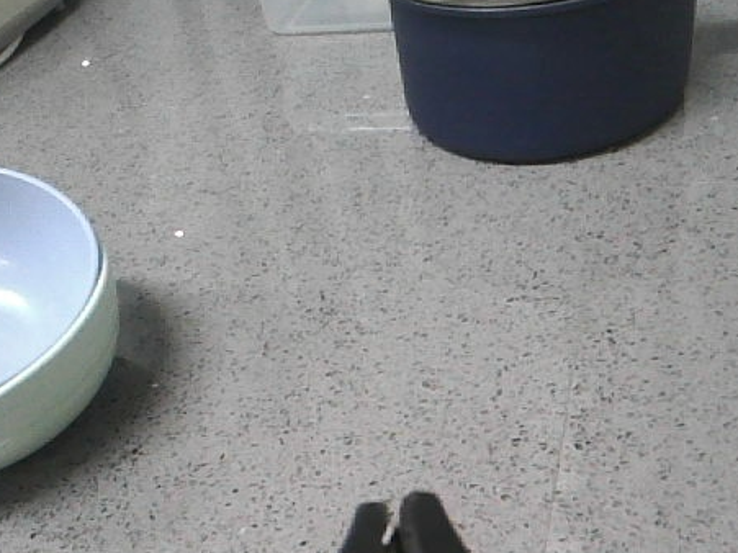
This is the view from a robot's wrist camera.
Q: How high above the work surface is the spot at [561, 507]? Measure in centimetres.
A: 0.0
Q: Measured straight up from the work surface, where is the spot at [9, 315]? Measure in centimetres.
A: 1.9
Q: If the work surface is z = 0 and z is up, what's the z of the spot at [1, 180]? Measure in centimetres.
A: 7.1
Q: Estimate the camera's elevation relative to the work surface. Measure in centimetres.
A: 23.8
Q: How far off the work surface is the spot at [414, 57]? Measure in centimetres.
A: 4.7
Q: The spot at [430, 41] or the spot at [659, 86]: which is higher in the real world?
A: spot at [430, 41]
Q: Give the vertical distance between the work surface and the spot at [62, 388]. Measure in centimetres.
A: 3.7
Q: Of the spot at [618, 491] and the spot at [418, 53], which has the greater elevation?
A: spot at [418, 53]
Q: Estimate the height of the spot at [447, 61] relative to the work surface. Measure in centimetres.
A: 5.2
